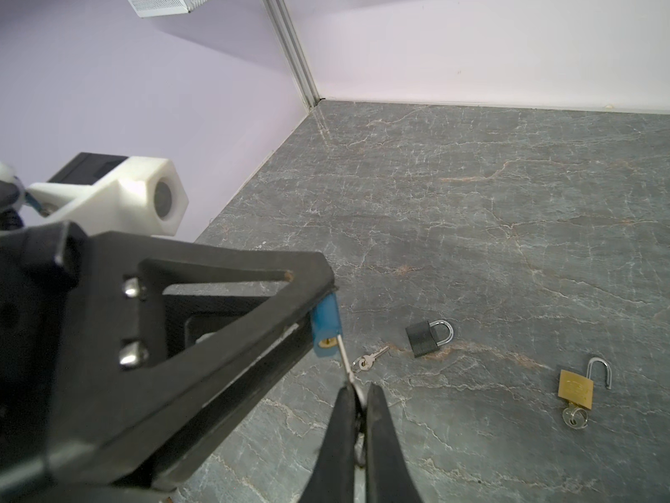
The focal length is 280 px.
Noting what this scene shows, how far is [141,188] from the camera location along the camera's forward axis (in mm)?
144

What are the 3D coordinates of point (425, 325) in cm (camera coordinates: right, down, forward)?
(10.5, 7.9, 31.9)

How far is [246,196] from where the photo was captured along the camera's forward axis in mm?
611

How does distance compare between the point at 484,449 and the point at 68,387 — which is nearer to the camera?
the point at 68,387

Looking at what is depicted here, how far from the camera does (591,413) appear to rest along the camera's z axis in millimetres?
237

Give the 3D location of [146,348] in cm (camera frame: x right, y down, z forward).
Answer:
(-5.3, 2.6, 8.6)

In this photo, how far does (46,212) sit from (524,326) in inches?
14.98

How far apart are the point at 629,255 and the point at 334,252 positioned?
36.3cm

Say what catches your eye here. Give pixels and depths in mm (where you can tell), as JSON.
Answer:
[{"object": "gold lock", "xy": [576, 382], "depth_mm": 243}, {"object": "small silver key", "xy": [345, 361]}, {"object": "worktop", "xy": [560, 196], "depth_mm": 355}, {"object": "blue lock", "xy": [326, 324], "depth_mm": 110}, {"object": "black lock", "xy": [423, 340], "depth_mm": 311}]

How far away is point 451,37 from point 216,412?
62.5 centimetres

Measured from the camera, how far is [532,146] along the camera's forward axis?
417 mm

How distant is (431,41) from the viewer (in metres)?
0.513

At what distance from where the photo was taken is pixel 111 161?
151 millimetres

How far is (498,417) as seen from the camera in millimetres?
260

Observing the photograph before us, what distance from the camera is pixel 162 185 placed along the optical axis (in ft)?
0.520

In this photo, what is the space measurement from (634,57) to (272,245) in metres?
0.613

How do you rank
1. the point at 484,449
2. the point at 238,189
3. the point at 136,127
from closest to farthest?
the point at 484,449, the point at 136,127, the point at 238,189

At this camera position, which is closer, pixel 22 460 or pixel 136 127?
pixel 22 460
